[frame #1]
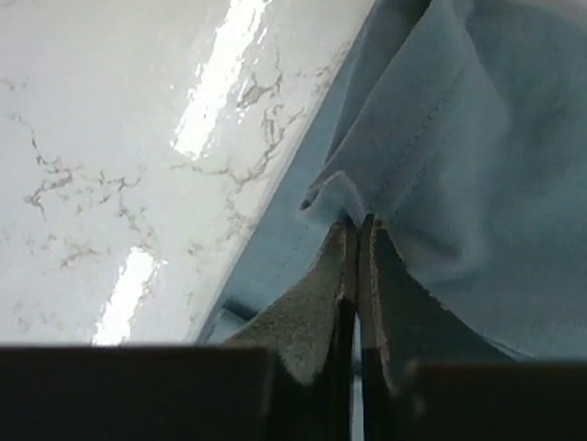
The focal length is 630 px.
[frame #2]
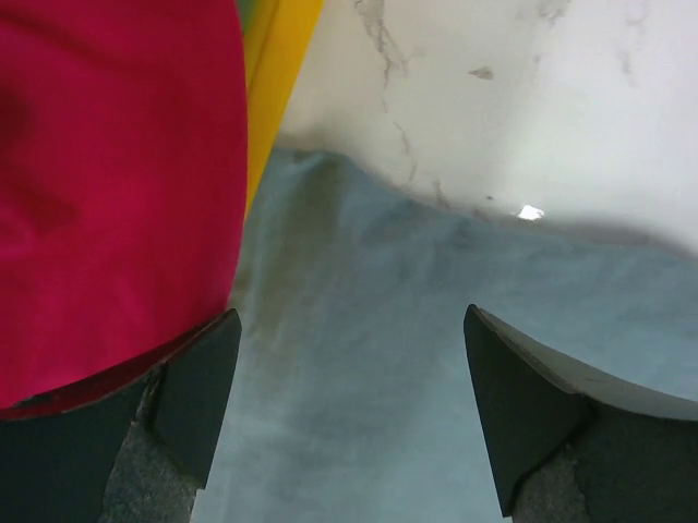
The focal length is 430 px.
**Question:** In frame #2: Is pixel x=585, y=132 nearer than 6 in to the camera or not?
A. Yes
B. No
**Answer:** B. No

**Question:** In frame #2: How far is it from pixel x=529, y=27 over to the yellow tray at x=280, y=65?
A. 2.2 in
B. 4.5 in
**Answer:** B. 4.5 in

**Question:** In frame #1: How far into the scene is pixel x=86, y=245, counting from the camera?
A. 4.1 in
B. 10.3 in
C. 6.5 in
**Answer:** B. 10.3 in

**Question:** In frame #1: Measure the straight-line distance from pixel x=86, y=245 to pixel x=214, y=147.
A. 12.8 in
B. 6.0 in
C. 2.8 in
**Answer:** C. 2.8 in

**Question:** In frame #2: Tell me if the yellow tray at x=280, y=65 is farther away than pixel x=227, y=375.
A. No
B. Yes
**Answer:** B. Yes

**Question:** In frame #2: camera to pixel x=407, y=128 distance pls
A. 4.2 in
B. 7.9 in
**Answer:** B. 7.9 in

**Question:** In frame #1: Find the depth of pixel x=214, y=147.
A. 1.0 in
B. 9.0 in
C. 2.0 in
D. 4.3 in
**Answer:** B. 9.0 in

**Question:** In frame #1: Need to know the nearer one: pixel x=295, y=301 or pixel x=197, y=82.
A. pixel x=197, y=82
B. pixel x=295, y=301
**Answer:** B. pixel x=295, y=301

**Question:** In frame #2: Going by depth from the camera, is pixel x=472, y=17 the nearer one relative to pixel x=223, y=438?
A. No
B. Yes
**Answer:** B. Yes

